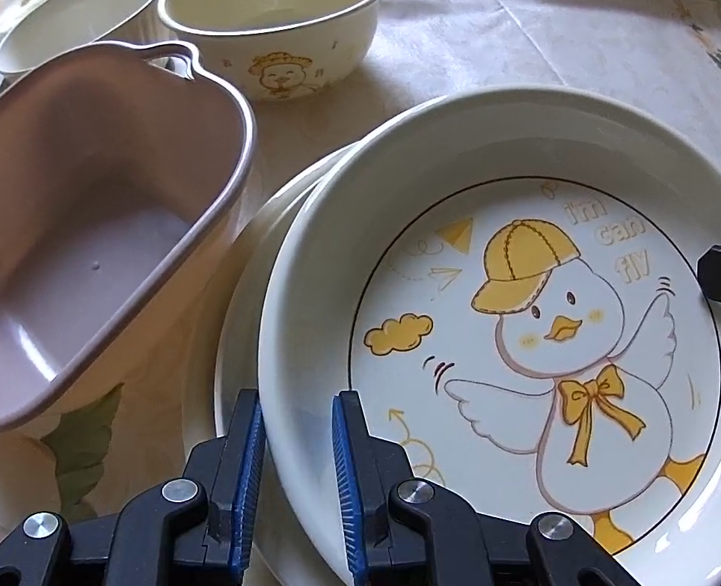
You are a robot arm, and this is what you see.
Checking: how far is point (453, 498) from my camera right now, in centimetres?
approximately 7.5 centimetres
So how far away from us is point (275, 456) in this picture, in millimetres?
approximately 99 millimetres
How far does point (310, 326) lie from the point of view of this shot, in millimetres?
approximately 127 millimetres
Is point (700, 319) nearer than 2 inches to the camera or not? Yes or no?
no
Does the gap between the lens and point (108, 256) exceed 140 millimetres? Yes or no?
yes
